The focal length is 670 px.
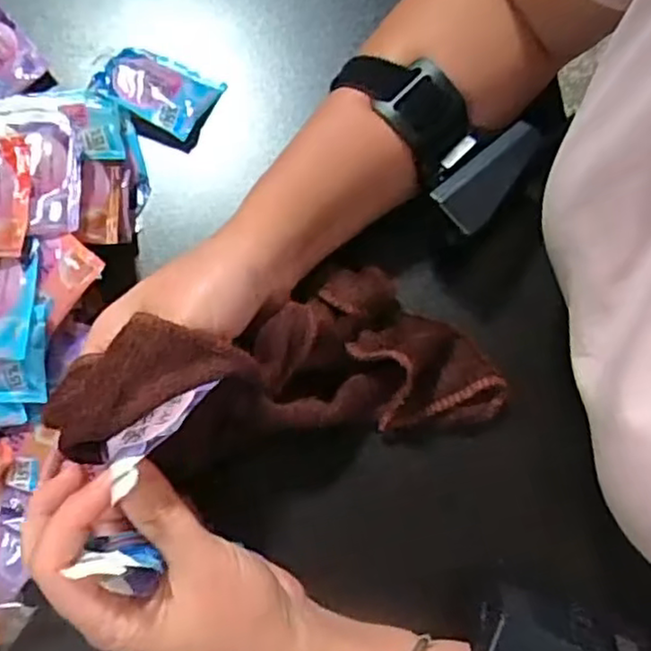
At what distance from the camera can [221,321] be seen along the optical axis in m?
0.29

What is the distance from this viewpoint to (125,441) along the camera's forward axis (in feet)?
0.83

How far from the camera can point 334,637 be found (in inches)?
10.82

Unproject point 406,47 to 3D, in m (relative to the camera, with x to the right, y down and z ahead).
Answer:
(0.041, -0.139, 0.333)

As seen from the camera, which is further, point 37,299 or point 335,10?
point 335,10

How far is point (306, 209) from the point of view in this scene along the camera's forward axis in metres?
0.31

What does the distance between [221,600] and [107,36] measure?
0.33m

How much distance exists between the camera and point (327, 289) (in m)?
0.33

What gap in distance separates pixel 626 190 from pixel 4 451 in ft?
0.97

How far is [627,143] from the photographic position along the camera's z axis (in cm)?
23.6

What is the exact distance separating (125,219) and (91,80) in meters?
0.09

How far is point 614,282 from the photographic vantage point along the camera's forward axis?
0.842 feet

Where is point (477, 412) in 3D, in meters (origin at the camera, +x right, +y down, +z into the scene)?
(0.076, 0.044, 0.335)

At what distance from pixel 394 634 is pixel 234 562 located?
0.08 metres

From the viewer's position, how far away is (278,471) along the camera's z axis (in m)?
0.32

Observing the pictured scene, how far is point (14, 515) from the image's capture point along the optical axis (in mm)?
324

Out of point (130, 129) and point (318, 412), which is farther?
point (130, 129)

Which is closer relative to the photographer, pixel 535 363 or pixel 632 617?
pixel 632 617

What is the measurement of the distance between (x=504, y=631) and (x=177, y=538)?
0.421 ft

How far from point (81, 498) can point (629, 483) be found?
0.20 m

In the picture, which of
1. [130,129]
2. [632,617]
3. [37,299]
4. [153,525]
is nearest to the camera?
[153,525]

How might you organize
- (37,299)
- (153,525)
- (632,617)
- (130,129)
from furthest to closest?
(130,129) → (37,299) → (632,617) → (153,525)

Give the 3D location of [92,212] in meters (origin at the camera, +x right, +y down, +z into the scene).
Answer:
(-0.119, -0.058, 0.342)
